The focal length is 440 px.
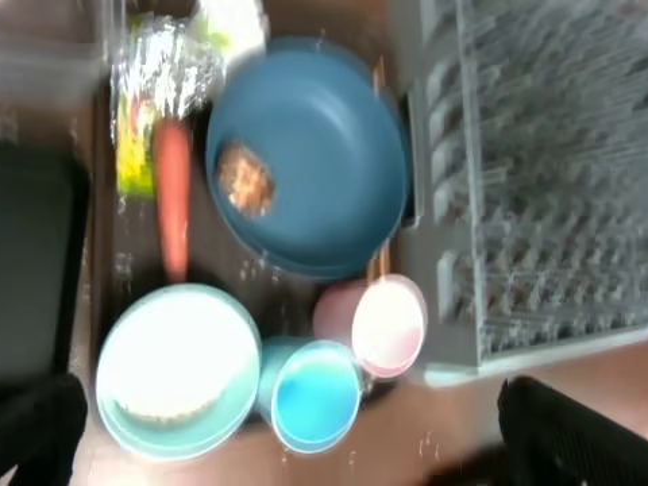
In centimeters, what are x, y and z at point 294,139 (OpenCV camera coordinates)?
(-2.9, -10.0, 42.6)

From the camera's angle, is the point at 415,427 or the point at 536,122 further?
the point at 536,122

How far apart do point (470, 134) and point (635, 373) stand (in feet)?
1.906

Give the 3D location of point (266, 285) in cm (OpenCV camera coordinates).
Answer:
(-5.3, 3.9, 40.2)

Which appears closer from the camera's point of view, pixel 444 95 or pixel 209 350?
pixel 209 350

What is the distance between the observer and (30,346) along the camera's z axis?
0.983ft

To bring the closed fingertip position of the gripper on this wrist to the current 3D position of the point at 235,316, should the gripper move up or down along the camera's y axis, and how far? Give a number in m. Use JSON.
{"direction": "down", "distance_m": 0.023}

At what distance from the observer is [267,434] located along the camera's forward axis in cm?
39.6

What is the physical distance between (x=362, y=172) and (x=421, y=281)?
12.9cm

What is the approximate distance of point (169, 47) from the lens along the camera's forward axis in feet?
1.101

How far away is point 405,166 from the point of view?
43.6 centimetres

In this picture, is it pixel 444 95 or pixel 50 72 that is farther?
pixel 444 95

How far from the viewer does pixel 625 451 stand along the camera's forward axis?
2.57 inches

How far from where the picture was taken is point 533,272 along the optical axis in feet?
1.916

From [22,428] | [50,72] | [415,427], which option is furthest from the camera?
[415,427]

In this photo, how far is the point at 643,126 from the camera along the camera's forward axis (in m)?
0.713

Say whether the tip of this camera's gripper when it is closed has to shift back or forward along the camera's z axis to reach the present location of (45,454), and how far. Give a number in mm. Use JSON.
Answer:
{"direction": "back", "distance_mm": 18}

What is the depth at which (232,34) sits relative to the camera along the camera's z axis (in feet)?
1.275

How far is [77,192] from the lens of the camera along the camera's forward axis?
32.2 cm

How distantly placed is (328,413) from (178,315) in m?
0.141

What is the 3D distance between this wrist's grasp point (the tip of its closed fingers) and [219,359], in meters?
0.272

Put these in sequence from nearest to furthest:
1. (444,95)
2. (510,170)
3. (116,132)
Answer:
(116,132) < (444,95) < (510,170)

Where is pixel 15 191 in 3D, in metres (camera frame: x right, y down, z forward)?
(-0.223, -0.038, 0.301)

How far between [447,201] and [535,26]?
0.344 m

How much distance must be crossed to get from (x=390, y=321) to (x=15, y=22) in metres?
0.373

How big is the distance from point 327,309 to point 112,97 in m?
0.250

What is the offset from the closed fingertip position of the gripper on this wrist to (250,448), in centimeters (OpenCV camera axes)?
(-5.9, 15.0, 29.1)
